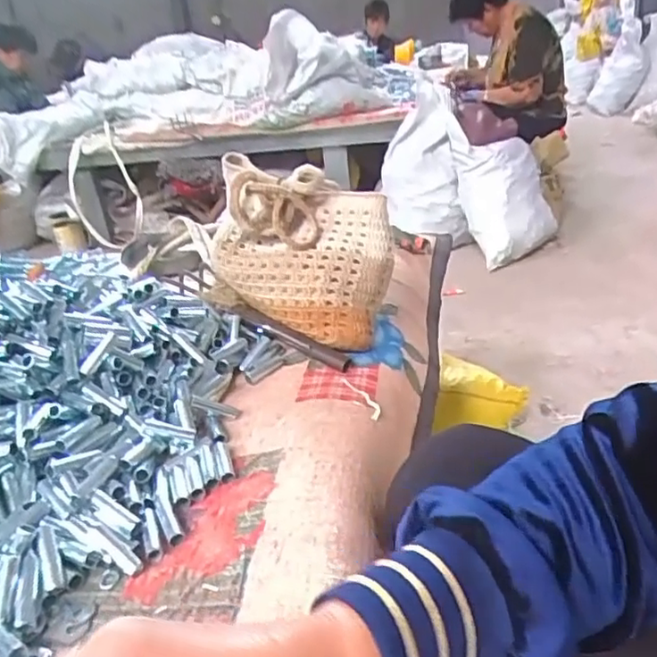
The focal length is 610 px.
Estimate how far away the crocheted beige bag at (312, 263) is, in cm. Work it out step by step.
Opposite edges: (308, 164), (308, 336)
Real size ≈ 18.2 cm
Size in pixels = 336 − 164 = 172 px
Depth = focal length × real size / size in pixels = 610 × 18.2 / 172 = 64.5 cm
